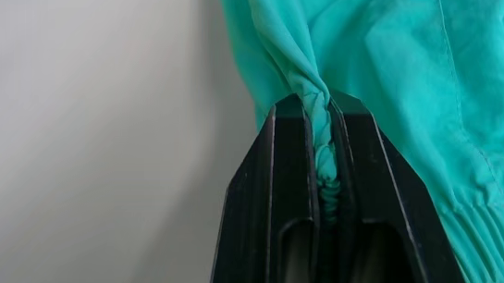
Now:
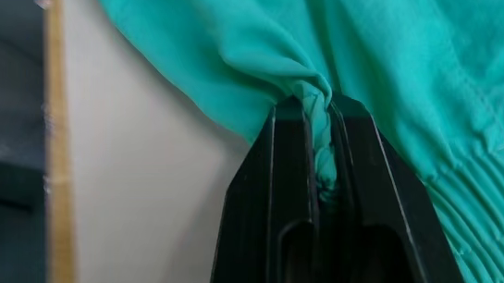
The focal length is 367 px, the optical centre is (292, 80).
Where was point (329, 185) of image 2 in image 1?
on the gripper
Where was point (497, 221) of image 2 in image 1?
moved
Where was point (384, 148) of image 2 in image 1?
on the gripper
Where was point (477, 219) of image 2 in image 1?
moved
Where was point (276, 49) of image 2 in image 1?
moved
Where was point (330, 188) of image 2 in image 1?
on the gripper
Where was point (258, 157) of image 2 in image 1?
on the gripper
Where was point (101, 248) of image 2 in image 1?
out of view
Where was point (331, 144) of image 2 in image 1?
on the gripper
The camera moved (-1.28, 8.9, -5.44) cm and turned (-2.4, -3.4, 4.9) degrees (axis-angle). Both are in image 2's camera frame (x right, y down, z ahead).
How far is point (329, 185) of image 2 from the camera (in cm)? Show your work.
In image 1: it moves with the camera, so can't triangulate
Estimated depth ≈ 7.0 cm
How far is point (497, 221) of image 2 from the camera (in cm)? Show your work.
In image 1: it moved, so can't triangulate
Estimated depth ≈ 8.1 cm
